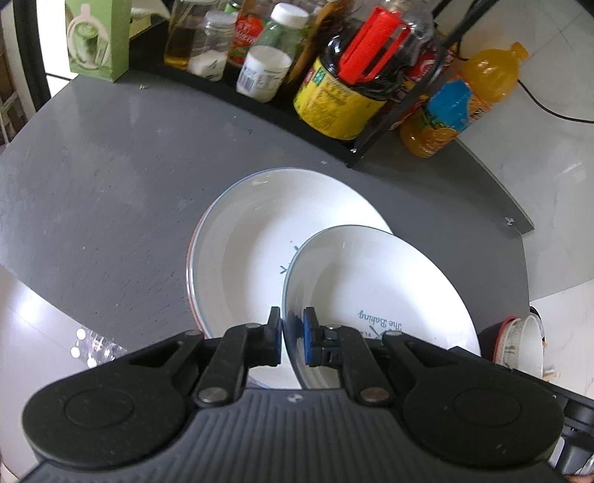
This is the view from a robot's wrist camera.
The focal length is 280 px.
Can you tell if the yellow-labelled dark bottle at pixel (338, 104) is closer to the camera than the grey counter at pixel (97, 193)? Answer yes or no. no
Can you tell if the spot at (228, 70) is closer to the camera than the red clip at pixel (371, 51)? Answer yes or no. no
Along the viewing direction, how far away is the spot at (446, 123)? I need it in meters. roughly 0.367 meters
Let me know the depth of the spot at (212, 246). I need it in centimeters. roughly 21.7 centimeters
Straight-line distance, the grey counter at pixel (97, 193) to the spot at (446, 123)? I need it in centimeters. roughly 48.8 centimeters
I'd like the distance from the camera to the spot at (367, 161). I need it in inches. roughly 15.2 inches
